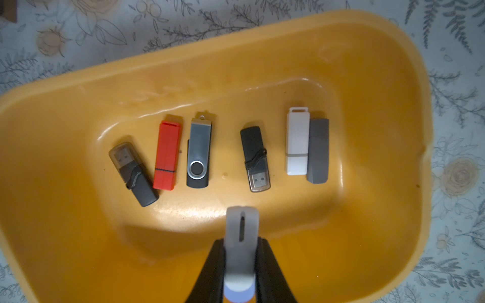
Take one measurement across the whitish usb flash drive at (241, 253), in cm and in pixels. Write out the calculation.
True span ≈ 1.4 cm
Edges: (224, 253), (256, 254)
Span in the image = √((256 − 224)² + (254 − 253)²) = 32 px
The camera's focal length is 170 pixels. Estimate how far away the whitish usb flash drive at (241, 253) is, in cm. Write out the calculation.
Distance from the camera = focal length × true span / span in the image = 170 × 1.4 / 32 = 7.4 cm
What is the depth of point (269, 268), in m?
0.070
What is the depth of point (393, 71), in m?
0.096
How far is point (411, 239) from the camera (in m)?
0.109
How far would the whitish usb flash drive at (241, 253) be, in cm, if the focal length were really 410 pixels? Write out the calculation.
Distance from the camera = focal length × true span / span in the image = 410 × 1.4 / 32 = 17.9 cm
